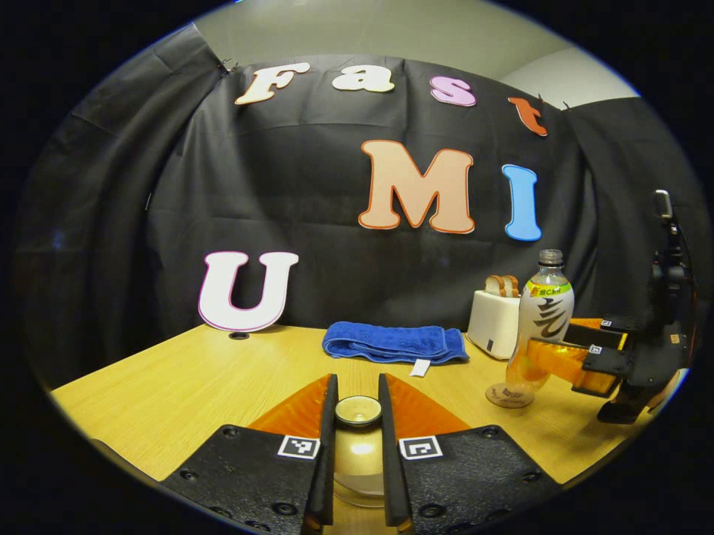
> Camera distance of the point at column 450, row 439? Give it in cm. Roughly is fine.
about 6 cm
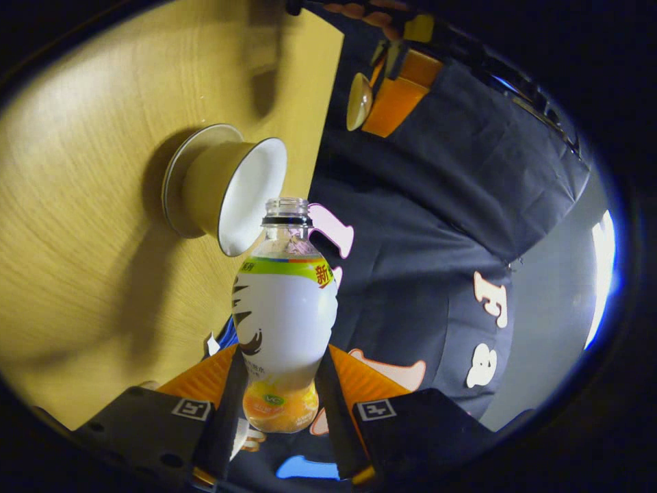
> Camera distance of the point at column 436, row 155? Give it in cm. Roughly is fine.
about 69 cm
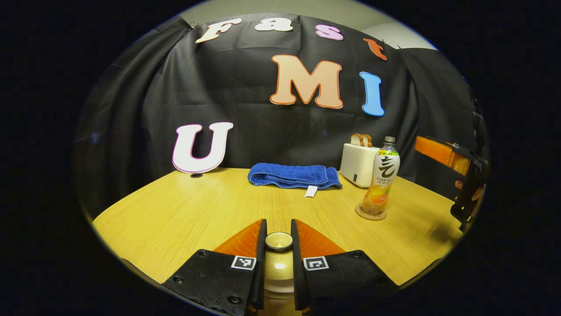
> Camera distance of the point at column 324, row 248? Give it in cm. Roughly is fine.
about 8 cm
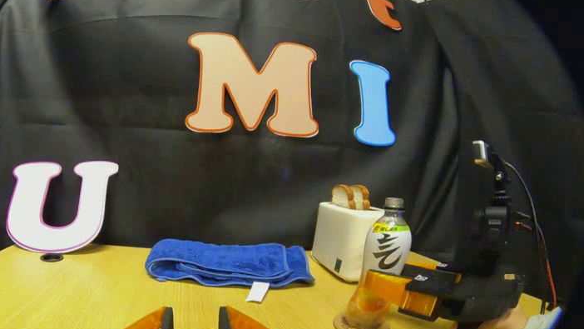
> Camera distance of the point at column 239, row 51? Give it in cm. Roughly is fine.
about 68 cm
